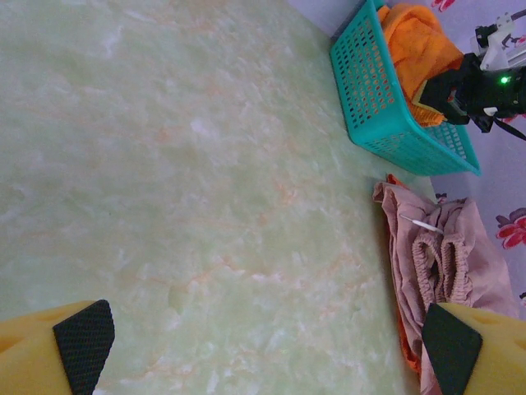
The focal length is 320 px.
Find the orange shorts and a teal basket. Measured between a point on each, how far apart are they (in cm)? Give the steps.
Orange shorts: at (415, 37), depth ≈ 48.4 cm
Teal basket: at (386, 103), depth ≈ 44.7 cm
Offset across the image ≈ 12.6 cm
Depth offset = 48.4 - 44.7 = 3.7 cm
Straight-line distance = sqrt(offset across the image^2 + depth offset^2) = sqrt(12.6^2 + 3.7^2) = 13.1 cm
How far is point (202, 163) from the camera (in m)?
0.292
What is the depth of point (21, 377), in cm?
6.1
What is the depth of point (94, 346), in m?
0.085
